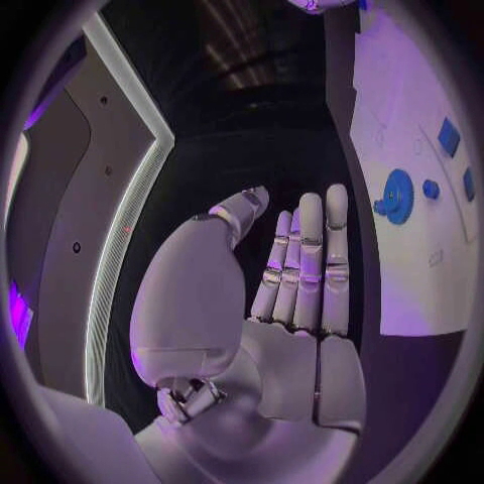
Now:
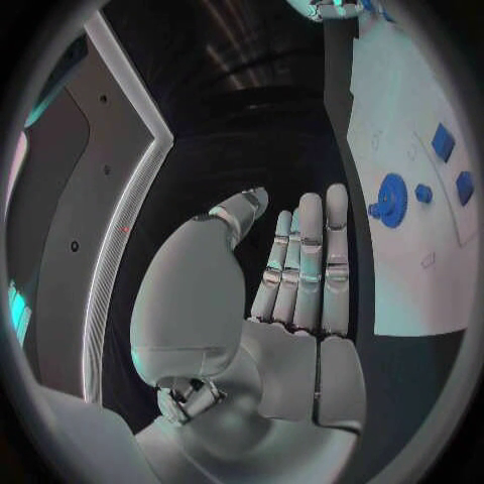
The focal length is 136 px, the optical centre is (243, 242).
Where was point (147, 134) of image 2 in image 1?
[148, 135]
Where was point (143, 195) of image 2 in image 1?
[144, 195]
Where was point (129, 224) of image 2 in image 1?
[131, 224]
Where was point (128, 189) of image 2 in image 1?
[129, 189]
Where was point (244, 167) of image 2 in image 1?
[245, 166]
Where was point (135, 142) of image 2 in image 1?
[136, 143]
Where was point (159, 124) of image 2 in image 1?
[160, 124]
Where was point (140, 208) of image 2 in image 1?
[141, 208]
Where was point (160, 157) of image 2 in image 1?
[161, 158]
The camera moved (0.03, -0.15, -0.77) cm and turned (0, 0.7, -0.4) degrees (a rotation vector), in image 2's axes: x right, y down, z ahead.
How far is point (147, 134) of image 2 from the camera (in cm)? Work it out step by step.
Match in image 1: (148, 135)
Lens distortion: too large to triangulate
Estimated depth ≈ 118.0 cm
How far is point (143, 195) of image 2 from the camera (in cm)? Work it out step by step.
Match in image 1: (144, 195)
Lens distortion: too large to triangulate
Estimated depth ≈ 123.9 cm
